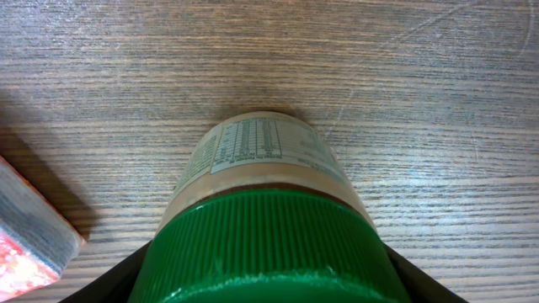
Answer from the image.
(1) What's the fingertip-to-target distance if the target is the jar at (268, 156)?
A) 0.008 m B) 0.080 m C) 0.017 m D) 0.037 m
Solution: D
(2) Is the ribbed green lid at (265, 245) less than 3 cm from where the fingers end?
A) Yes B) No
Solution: B
